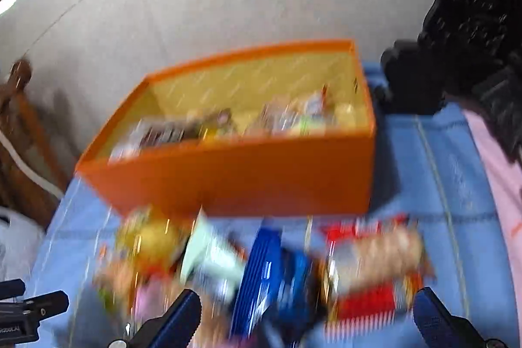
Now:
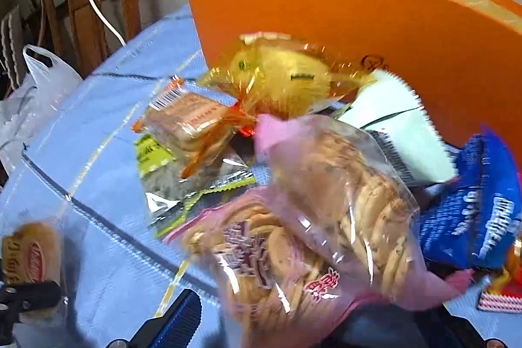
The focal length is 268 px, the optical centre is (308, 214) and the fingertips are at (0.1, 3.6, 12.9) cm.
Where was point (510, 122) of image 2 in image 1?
[324, 187]
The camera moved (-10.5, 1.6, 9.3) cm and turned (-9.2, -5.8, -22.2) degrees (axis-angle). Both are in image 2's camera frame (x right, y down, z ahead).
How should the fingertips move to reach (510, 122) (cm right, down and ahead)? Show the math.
Same point in image 1: (324, 187)
Lens distortion: too large to triangulate
Depth ≈ 14.4 cm
Right of the camera ≈ 14.7 cm
Down from the camera ≈ -6.7 cm
Offset = (right, down, depth) − fingertips = (14.7, -6.7, 14.4) − (0.1, 3.6, 12.9) = (14.6, -10.3, 1.5) cm
Between the fingers? no
